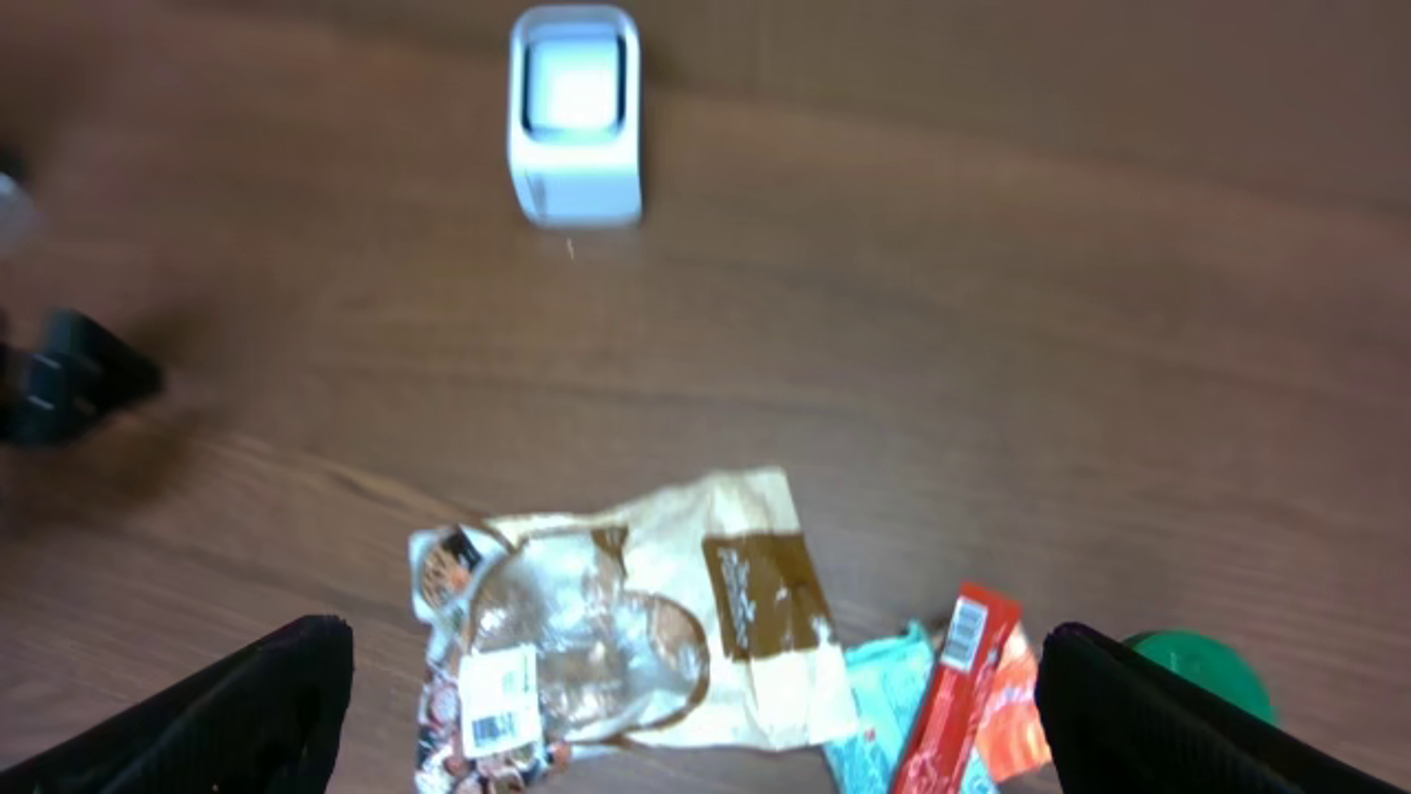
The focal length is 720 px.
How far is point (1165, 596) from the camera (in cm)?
40.7
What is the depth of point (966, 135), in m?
0.553
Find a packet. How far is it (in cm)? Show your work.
Location: (629, 620)
Opposite edges: (426, 661), (822, 601)
Apparent size = sqrt((822 - 426)^2 + (661 - 601)^2) = 401 px
True size: about 21.9 cm
Distance from the camera = focal length * true size / apparent size = 720 * 21.9 / 401 = 39.3 cm
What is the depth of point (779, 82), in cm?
58.4
